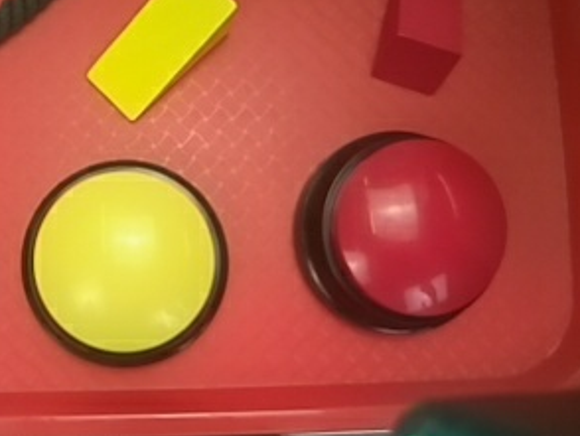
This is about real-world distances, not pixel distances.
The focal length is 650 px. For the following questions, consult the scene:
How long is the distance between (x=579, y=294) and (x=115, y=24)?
0.801ft

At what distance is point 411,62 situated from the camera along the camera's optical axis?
299 mm

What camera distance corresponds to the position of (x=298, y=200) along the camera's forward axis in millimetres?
295

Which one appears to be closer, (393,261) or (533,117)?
(393,261)

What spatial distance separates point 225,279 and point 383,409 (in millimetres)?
88

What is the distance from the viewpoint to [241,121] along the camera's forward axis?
0.296 metres

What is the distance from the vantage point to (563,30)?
332 millimetres

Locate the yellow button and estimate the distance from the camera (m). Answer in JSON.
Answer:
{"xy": [123, 265], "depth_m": 0.243}

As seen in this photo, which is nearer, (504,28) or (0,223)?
(0,223)

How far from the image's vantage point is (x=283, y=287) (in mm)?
291

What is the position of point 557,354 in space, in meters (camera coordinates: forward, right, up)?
(0.316, 0.122, -0.062)

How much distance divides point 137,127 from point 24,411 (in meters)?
0.132

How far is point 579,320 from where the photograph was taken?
31.8 cm

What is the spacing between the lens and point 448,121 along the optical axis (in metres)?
0.317

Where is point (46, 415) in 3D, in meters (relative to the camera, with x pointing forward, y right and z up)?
(0.252, -0.099, -0.081)

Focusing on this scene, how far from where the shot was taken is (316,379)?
0.954 feet

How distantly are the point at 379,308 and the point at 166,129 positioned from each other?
0.119 m
